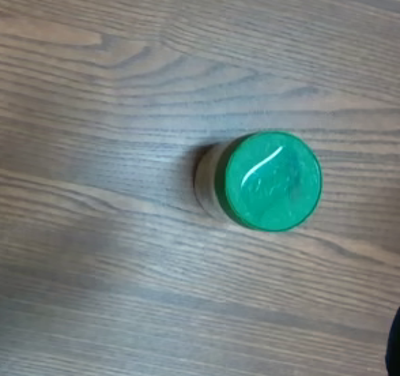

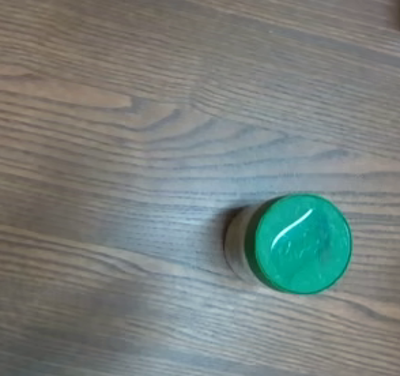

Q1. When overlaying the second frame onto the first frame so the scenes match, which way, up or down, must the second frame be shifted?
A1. Up

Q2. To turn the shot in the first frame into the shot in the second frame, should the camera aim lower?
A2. No

